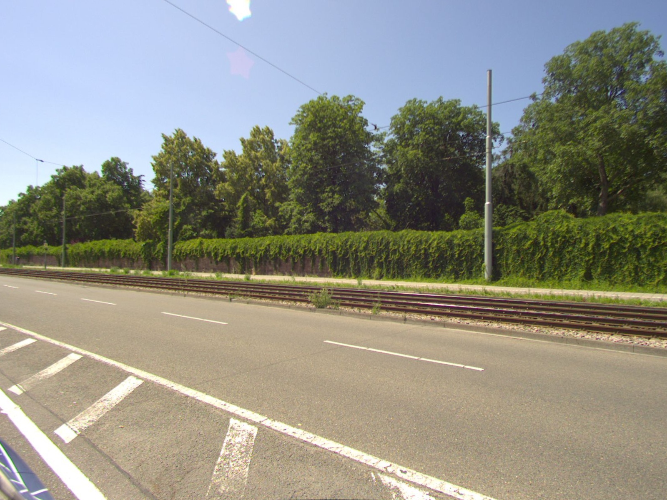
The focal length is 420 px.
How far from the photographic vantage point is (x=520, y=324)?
9.69m

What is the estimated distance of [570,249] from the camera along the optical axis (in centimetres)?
1835

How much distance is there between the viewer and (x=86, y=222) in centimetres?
6125

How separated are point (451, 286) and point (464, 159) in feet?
49.6

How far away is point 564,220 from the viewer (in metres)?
18.8

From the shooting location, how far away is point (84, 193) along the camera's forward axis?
64.0 meters

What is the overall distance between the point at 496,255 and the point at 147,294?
1644 centimetres

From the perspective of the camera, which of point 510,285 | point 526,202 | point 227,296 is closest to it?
point 227,296

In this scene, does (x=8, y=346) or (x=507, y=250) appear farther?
(x=507, y=250)

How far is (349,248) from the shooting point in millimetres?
26519

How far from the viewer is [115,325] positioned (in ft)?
30.5

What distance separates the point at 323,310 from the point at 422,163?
2084cm

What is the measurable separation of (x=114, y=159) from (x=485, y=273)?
7077cm

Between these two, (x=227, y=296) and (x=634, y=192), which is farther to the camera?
(x=634, y=192)

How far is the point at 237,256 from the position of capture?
34353mm

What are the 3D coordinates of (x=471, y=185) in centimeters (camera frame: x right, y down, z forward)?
(1116, -507, 3354)

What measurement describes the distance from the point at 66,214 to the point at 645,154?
233ft

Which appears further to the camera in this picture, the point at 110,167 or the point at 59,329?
the point at 110,167

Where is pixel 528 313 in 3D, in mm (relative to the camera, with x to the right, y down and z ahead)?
(5194, 1631, 11065)

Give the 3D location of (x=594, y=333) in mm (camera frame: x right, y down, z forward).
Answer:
(5350, 1675, 8518)

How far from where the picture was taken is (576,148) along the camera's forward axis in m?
20.7

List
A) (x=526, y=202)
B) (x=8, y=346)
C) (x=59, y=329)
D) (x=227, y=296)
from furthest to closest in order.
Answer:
(x=526, y=202) → (x=227, y=296) → (x=59, y=329) → (x=8, y=346)

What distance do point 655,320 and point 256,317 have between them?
10.2 m
